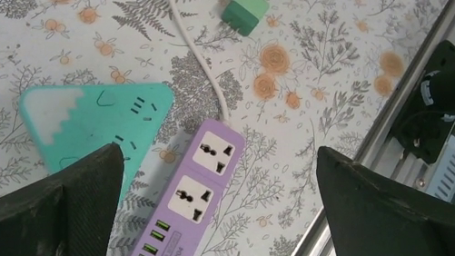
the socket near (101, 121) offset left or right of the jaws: 10.5 cm to the left
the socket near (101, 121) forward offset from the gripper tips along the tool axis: 11.2 cm
